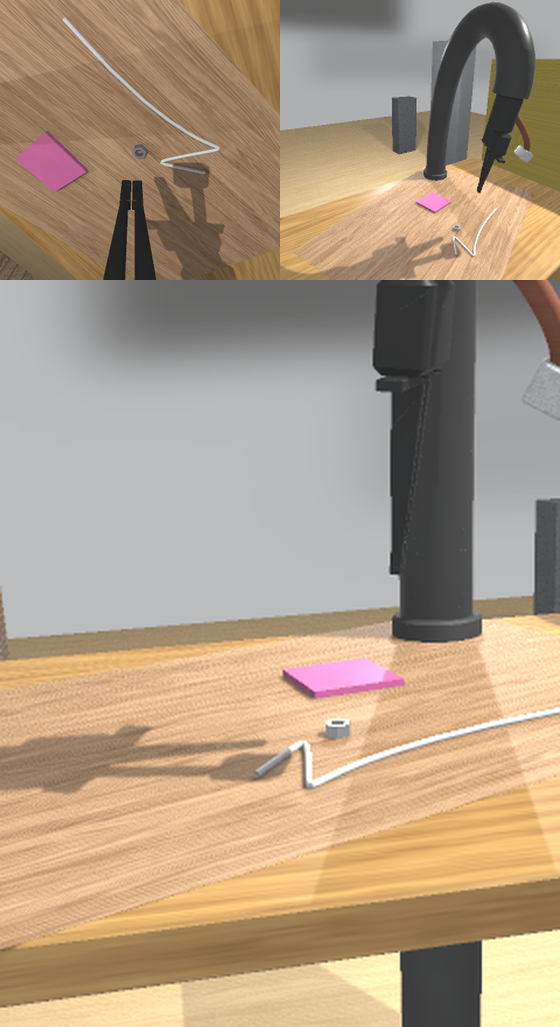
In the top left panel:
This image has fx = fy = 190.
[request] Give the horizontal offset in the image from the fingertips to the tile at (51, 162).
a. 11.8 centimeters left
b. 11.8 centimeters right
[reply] a
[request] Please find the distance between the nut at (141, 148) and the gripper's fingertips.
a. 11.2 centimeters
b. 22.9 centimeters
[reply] a
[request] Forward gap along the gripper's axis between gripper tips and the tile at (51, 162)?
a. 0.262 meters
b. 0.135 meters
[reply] b
